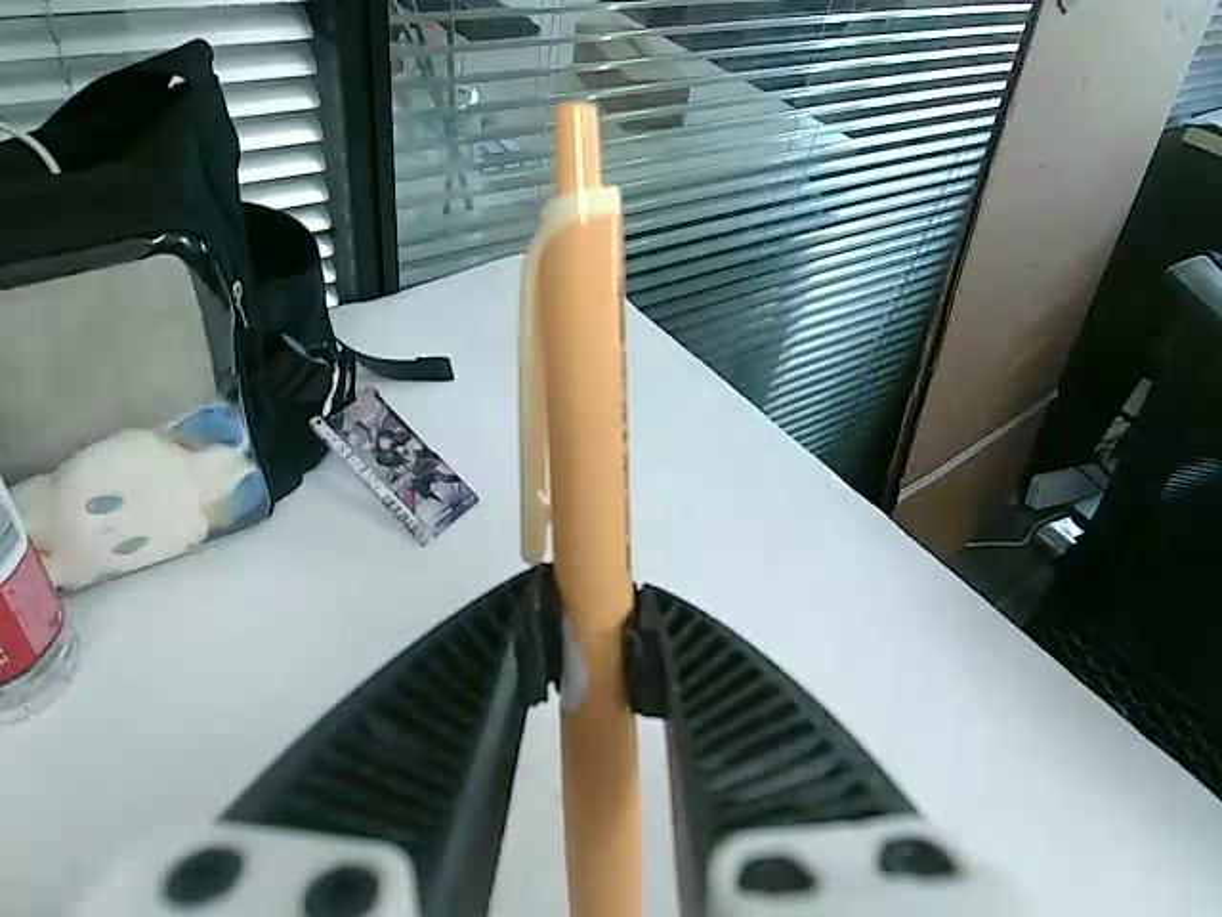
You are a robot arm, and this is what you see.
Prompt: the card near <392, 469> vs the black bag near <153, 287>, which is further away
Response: card

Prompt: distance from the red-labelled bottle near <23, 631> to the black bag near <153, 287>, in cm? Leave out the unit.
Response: 16.2

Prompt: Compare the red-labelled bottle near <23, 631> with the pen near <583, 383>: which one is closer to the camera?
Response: pen

